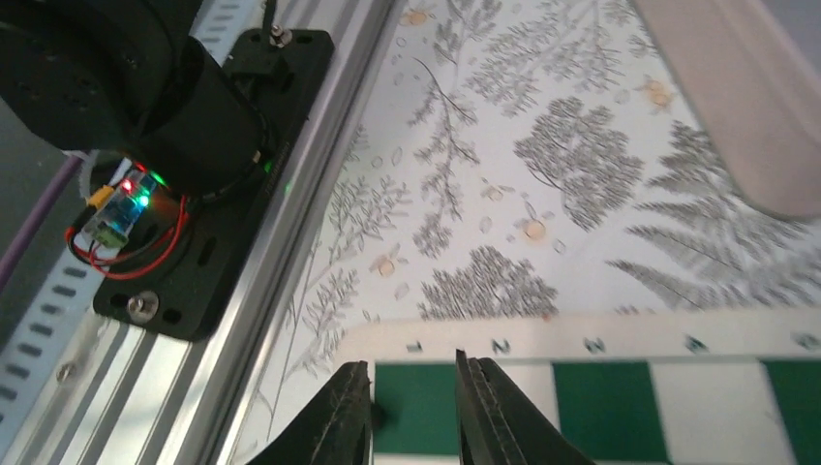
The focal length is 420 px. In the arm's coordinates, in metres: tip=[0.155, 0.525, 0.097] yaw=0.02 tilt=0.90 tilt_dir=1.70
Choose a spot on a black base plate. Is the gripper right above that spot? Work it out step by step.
Black base plate: pixel (278, 75)
Going straight down, the gripper lands at: (453, 407)
Offset right in the picture: about -0.096 m
Offset up in the picture: about 0.185 m
Picture right, in the arm's axes = (cos(yaw), sin(yaw)) = (cos(0.02), sin(0.02)) = (1.000, 0.020)
Picture up, in the arm's axes = (-sin(yaw), cos(yaw)) = (-0.020, 1.000)
Move = offset right * picture right + offset up * picture up = -0.096 * (1.000, 0.020) + 0.185 * (-0.020, 1.000) = (-0.100, 0.183) m
Target = tip + move = (0.155, 0.525) + (-0.100, 0.183) = (0.055, 0.708) m
Length of the move = sqrt((-0.100)^2 + 0.183^2) = 0.209 m
Lined up (within 0.02 m)? 0.209 >= 0.02, so no
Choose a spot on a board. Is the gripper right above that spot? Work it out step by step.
Board: pixel (677, 389)
Going straight down, the gripper lands at: (453, 407)
Offset right in the picture: about 0.085 m
Offset up in the picture: about 0.005 m
Picture right, in the arm's axes = (cos(yaw), sin(yaw)) = (cos(0.02), sin(0.02)) = (1.000, 0.020)
Picture up, in the arm's axes = (-sin(yaw), cos(yaw)) = (-0.020, 1.000)
Move = offset right * picture right + offset up * picture up = 0.085 * (1.000, 0.020) + 0.005 * (-0.020, 1.000) = (0.085, 0.007) m
Target = tip + move = (0.155, 0.525) + (0.085, 0.007) = (0.240, 0.532) m
Length of the move = sqrt(0.085^2 + 0.007^2) = 0.085 m
Lined up (within 0.02 m)? 0.085 >= 0.02, so no
